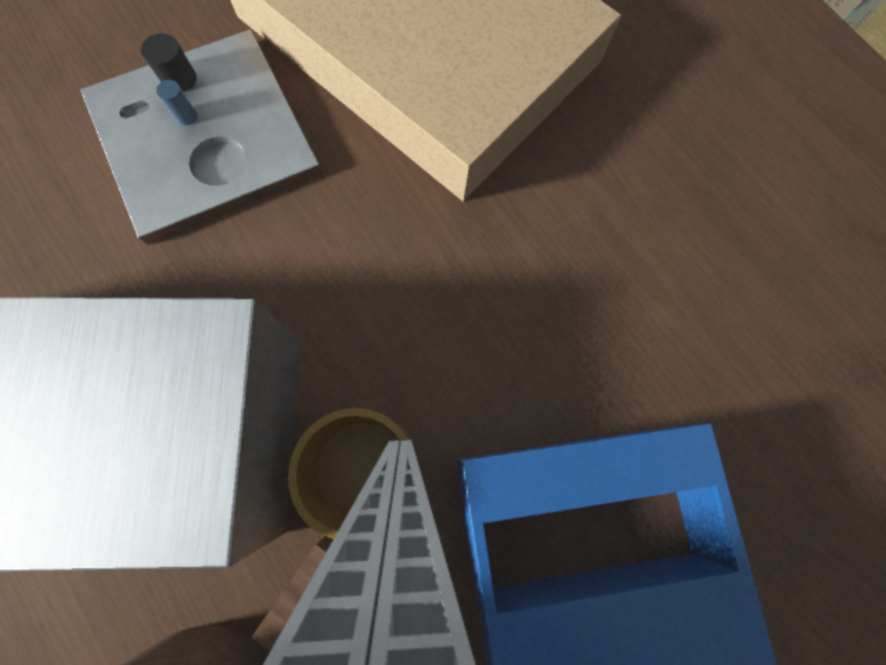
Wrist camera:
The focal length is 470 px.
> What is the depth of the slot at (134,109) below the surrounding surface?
about 0.4 cm
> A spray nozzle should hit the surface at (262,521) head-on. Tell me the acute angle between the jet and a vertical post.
about 90°
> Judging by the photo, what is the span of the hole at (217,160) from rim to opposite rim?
about 3.6 cm
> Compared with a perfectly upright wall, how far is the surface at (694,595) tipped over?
about 90°
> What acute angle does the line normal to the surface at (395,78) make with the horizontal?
about 90°
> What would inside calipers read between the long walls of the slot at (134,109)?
about 0.9 cm
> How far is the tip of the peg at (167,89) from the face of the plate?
about 2.4 cm
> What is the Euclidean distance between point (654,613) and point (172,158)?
about 37.2 cm
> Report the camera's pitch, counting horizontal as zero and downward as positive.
about 76°
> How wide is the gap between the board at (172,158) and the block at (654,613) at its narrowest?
about 20.4 cm
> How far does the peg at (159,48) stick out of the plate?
about 2.5 cm
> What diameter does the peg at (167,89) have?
about 1.4 cm
